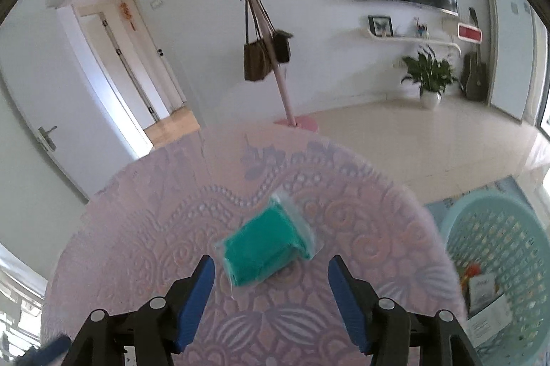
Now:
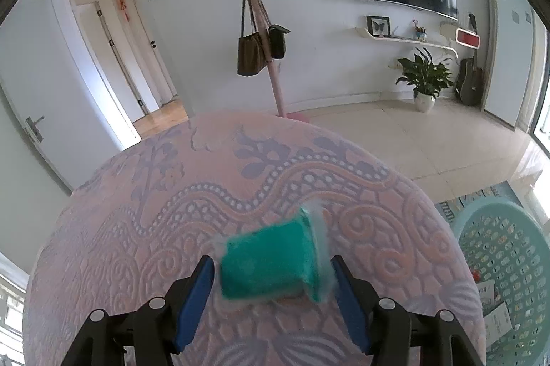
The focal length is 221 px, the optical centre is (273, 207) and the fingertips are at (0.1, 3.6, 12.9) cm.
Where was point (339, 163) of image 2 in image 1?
[327, 164]
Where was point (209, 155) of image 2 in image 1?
[217, 162]
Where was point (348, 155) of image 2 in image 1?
[335, 157]
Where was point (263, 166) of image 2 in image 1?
[263, 169]
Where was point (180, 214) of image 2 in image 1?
[192, 212]
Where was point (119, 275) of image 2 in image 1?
[139, 266]
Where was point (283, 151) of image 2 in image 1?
[279, 155]
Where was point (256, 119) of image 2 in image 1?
[257, 129]
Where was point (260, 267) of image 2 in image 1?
[256, 255]
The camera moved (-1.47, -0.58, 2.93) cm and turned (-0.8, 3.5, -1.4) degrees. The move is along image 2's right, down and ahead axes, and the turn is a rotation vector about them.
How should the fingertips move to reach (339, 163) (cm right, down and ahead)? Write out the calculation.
Match in image 1: (327, 164)
Lens distortion: small
Without the rotation = (327, 164) rotated by (0.8, -3.5, 1.4) degrees = (314, 163)
Parallax in x = 314 − 339 = -25 px
Pixels from centre = 314 − 273 = 41 px
Depth = (focal length × move right − pixels from centre × move ahead) ÷ parallax = (221 × (-1.47) − 41 × 2.93) ÷ (-25) = (-324.87 − 120.13) ÷ (-25) = -445 ÷ (-25) = 17.8 cm
Right of the camera ≈ 5.6 cm
Down from the camera ≈ -3.7 cm
Offset = (right, down, depth) − fingertips = (5.6, -3.7, 17.8) − (0.1, 3.6, 12.9) = (5.5, -7.3, 4.9) cm
Between the fingers? no
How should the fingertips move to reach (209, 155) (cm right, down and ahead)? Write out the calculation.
Match in image 1: (217, 162)
Lens distortion: small
Without the rotation = (217, 162) rotated by (0.8, -3.5, 1.4) degrees = (203, 156)
Parallax in x = 203 − 209 = -6 px, too small to triangulate
Depth ≈ 21.4 cm
Right of the camera ≈ -6.5 cm
Down from the camera ≈ -5.3 cm
Offset = (right, down, depth) − fingertips = (-6.5, -5.3, 21.4) − (0.1, 3.6, 12.9) = (-6.6, -8.9, 8.5) cm
Between the fingers? no
